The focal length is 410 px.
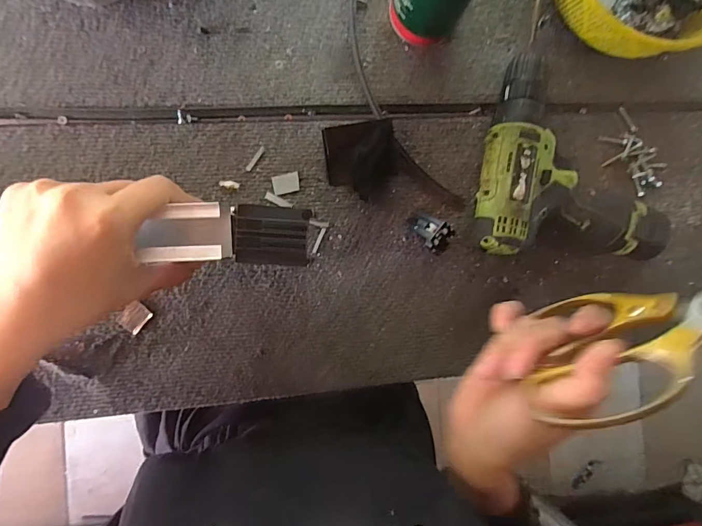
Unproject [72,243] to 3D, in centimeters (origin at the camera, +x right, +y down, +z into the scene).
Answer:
(-14.3, -1.0, 21.0)

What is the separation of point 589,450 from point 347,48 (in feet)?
5.295

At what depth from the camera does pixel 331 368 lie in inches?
14.98

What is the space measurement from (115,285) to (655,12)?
1.771 feet

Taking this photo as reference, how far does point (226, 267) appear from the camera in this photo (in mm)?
366

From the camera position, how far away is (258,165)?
371 mm

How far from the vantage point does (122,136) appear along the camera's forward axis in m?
0.352

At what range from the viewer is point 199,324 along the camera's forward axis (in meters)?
0.363

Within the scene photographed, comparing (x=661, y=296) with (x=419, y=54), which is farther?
(x=419, y=54)

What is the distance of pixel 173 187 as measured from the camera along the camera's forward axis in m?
0.254

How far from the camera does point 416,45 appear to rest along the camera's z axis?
39.2 cm

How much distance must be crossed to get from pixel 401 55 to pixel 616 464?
5.333 ft

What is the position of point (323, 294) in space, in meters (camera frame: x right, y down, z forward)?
(-0.025, 0.029, 0.380)

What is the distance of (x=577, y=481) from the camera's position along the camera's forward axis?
4.637 ft

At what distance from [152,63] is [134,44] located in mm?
21

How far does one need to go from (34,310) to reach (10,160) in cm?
20.3

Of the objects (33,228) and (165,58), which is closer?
(33,228)

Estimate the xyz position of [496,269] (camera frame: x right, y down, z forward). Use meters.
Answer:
(0.146, 0.007, 0.408)

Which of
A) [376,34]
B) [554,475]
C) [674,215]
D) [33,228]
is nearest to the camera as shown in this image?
[33,228]

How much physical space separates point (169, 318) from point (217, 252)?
14.7cm

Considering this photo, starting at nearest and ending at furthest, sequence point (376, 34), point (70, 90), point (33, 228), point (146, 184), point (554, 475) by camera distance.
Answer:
point (33, 228) → point (146, 184) → point (70, 90) → point (376, 34) → point (554, 475)

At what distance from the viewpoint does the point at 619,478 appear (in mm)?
1412

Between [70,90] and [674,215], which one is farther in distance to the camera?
[674,215]
